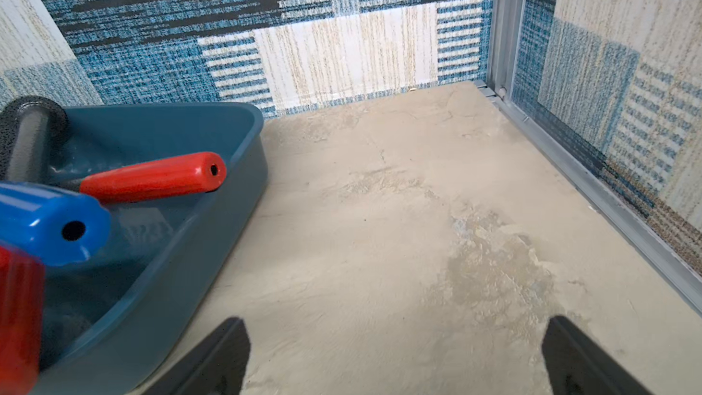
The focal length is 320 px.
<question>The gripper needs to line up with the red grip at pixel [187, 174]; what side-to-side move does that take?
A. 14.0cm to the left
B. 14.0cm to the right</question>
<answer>A</answer>
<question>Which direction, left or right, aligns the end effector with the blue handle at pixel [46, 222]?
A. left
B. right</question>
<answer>A</answer>
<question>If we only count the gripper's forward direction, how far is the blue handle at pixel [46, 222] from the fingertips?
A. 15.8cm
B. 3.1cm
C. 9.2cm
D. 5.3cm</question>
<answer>B</answer>
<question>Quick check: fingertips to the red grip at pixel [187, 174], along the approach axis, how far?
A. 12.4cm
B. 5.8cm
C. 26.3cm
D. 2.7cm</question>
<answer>A</answer>
